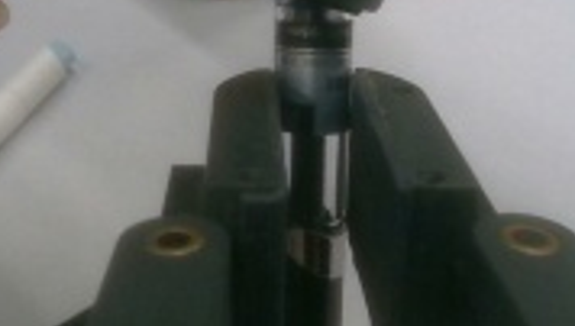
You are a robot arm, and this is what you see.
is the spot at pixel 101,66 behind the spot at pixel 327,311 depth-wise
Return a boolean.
True
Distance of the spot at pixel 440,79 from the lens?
23.7 cm
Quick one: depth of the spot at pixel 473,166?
21.3 cm
